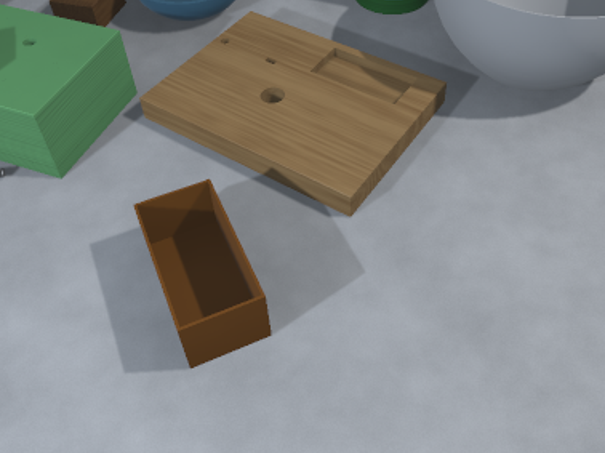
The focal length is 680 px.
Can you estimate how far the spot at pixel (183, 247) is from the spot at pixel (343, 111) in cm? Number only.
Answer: 14.2
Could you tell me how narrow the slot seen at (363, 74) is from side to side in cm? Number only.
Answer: 3.4
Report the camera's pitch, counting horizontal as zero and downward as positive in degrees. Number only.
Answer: 51
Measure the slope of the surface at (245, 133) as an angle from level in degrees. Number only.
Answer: 0
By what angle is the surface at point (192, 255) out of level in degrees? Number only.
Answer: 0
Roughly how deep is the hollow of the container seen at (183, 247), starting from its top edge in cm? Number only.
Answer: 3.6
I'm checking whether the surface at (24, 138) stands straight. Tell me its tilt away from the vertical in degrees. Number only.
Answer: 0
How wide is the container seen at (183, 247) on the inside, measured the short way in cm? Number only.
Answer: 4.2
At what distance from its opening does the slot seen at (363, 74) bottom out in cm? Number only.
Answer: 0.7
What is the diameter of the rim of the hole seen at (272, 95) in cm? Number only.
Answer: 1.7
